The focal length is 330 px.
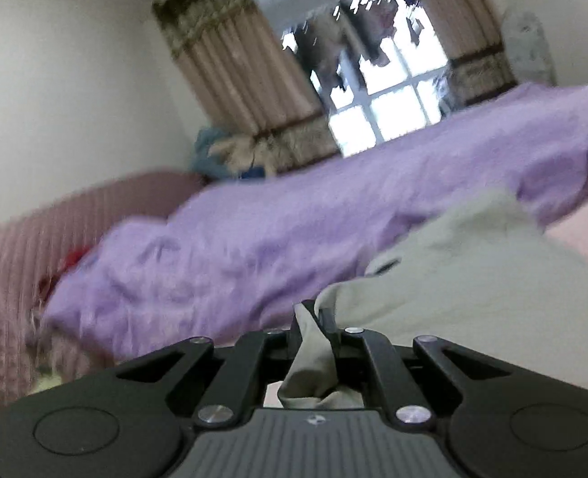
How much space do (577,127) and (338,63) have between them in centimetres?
269.4

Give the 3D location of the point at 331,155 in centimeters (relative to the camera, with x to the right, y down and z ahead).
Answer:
(26.9, -59.8, 237.9)

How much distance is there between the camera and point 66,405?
51 millimetres

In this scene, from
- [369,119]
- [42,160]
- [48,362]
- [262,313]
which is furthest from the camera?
[369,119]

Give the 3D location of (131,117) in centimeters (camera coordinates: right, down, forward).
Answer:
(-113.0, -82.6, 203.8)

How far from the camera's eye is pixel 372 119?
10.289ft

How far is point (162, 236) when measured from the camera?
0.90 meters

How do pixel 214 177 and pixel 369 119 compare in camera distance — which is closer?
pixel 214 177

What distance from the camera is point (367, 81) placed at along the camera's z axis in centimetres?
295.6

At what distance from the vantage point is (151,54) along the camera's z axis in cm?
235.4

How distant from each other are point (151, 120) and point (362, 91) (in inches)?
77.31

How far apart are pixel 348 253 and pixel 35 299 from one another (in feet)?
3.27

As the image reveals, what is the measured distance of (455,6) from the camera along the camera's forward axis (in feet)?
5.94

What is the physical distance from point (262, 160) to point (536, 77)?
210.4cm

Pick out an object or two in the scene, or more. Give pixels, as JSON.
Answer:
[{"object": "window", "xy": [382, 110]}]

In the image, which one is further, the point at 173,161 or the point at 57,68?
the point at 173,161

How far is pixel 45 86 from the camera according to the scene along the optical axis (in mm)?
1420

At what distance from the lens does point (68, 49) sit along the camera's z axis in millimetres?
1588
